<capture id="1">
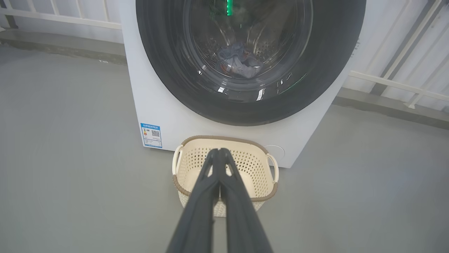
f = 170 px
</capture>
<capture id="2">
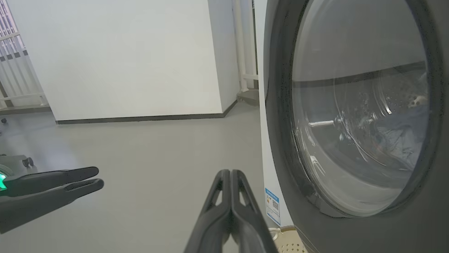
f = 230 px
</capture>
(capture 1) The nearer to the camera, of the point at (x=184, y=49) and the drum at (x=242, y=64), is the point at (x=184, y=49).
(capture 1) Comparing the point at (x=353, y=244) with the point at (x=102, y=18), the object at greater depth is the point at (x=102, y=18).
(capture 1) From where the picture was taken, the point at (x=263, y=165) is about 552 millimetres away.
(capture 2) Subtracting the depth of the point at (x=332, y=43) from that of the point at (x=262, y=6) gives 70 millimetres.
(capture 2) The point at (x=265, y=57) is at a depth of 447 millimetres.
